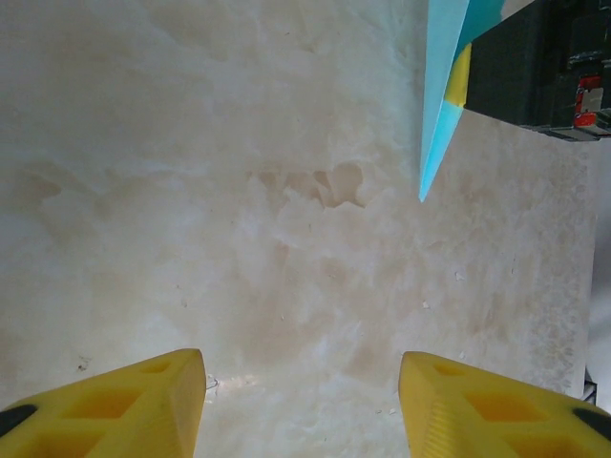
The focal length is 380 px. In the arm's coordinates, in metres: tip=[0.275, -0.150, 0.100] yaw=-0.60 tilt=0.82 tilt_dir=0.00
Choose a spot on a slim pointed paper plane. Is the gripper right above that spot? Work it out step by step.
Slim pointed paper plane: at (456, 21)
Going straight down, the gripper lands at: (165, 307)
Gap right in the picture ≈ 0.151 m
Gap up in the picture ≈ 0.154 m
Picture right, in the arm's axes = (cos(yaw), sin(yaw)) = (cos(-0.60), sin(-0.60)) = (0.825, -0.565)
Picture up, in the arm's axes = (-sin(yaw), cos(yaw)) = (0.565, 0.825)
Move = gap right · picture right + gap up · picture up = 0.151 · (0.825, -0.565) + 0.154 · (0.565, 0.825) = (0.212, 0.042) m
Goal = tip + move = (0.275, -0.150) + (0.212, 0.042) = (0.487, -0.108) m
Distance to move = √(0.212² + 0.042²) = 0.216 m
Lined up (within 0.02 m)? 0.216 ≥ 0.02, so no
